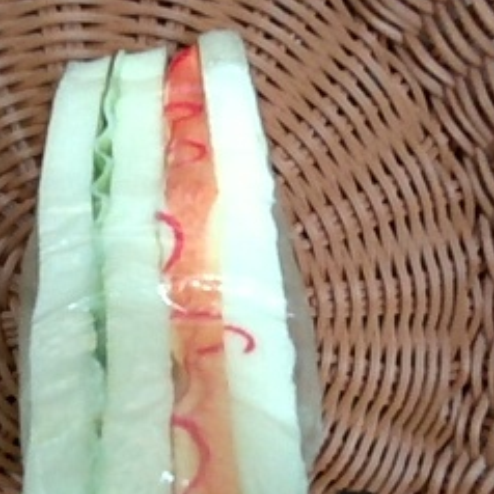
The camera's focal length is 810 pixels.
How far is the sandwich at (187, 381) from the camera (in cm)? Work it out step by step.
Actual size ~ 5.0 cm
Edges: (21, 391), (296, 376)
Size in the image = sqrt((296 - 21)**2 + (391 - 376)**2) = 275 px
Distance = focal length * actual size / size in the image = 810 * 5.0 / 275 = 14.7 cm
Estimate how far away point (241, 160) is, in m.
0.161
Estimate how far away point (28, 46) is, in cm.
21.8
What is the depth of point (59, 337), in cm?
15.1
